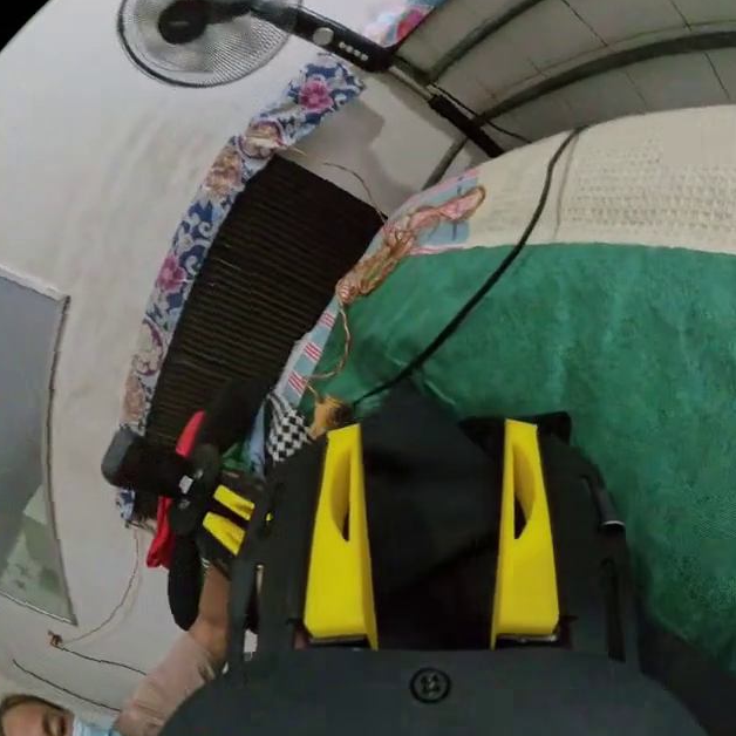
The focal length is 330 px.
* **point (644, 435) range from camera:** 129 millimetres
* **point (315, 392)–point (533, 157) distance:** 555 millimetres
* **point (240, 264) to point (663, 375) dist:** 1015 millimetres
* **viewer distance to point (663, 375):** 130 millimetres
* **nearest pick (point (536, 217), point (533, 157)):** point (536, 217)
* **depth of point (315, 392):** 668 millimetres
